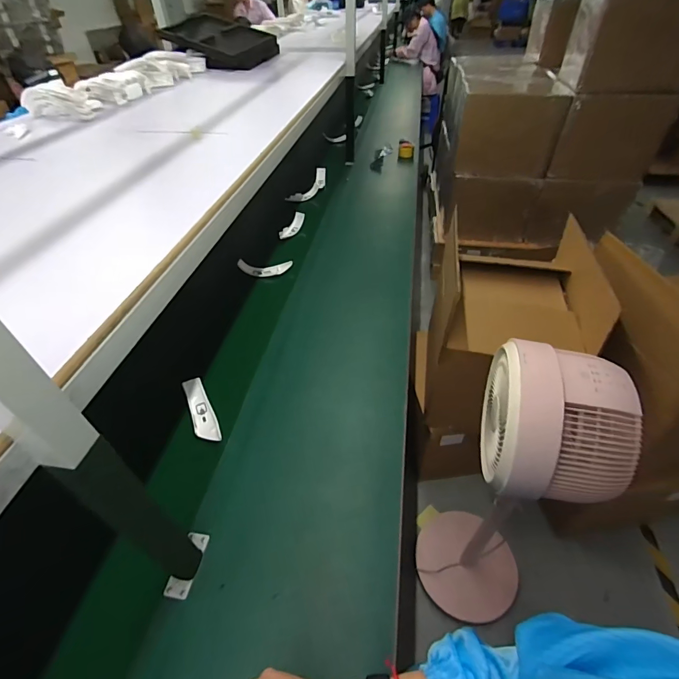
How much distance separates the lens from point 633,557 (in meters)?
1.375

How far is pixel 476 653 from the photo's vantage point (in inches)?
14.52

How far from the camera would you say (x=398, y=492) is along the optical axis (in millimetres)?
758

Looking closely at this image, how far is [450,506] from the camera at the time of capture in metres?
1.460

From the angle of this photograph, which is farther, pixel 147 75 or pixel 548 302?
pixel 147 75

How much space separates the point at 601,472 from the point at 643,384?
2.294 feet

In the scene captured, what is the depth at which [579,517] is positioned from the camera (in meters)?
1.440

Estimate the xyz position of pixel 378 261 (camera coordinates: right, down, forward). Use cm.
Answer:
(14.8, -29.5, 142.9)

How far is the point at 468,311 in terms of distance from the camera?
1.296 m

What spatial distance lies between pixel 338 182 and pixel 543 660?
2032mm

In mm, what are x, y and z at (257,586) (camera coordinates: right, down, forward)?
(-144, 431, 657)

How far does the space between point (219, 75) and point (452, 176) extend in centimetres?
138.4

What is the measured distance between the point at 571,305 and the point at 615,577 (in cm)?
104.8

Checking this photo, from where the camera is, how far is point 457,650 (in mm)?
375

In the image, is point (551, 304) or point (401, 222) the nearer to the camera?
point (551, 304)

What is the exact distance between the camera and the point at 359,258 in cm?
147.9

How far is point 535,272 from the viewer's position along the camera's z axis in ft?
3.936

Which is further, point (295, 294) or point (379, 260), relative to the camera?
point (379, 260)

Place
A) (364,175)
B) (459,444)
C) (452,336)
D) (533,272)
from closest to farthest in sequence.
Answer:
(452,336), (533,272), (459,444), (364,175)

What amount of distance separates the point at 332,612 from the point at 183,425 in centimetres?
52.0

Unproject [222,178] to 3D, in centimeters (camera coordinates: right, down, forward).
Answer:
(-26.1, -36.1, 84.3)

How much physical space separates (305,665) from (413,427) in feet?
3.188

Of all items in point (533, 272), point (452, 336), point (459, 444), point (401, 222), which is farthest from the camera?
point (401, 222)
